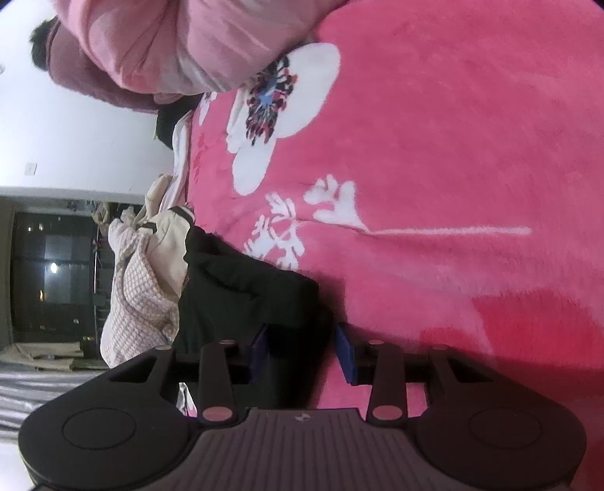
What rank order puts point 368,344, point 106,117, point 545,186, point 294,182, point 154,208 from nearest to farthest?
1. point 545,186
2. point 368,344
3. point 294,182
4. point 154,208
5. point 106,117

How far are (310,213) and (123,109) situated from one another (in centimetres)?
172.2

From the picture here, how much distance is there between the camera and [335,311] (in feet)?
0.47

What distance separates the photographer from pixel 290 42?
20.8 centimetres

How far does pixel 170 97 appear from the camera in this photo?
612 millimetres

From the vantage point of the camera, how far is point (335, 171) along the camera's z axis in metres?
0.17

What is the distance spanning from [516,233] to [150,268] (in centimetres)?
52.6

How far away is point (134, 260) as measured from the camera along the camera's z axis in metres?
0.48

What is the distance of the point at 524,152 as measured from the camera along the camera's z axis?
7.4cm

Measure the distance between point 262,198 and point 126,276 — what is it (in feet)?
1.32

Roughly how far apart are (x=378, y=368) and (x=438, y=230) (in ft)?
0.19

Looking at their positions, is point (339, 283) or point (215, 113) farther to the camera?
point (215, 113)

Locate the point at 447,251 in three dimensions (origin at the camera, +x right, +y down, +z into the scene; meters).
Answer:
(0.055, 0.002, 0.101)

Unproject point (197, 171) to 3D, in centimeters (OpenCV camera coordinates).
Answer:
(-19.8, -14.2, 51.4)

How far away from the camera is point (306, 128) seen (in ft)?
0.64

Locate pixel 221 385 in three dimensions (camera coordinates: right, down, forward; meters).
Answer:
(-0.021, 0.036, 0.067)

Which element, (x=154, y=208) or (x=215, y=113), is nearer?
(x=215, y=113)

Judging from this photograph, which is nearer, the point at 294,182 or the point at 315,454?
the point at 315,454

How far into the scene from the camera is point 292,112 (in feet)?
0.71

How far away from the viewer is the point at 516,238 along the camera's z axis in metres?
0.08

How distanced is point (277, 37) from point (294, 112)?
72mm

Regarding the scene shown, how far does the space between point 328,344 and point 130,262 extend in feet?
1.61

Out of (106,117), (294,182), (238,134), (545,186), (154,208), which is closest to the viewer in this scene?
(545,186)
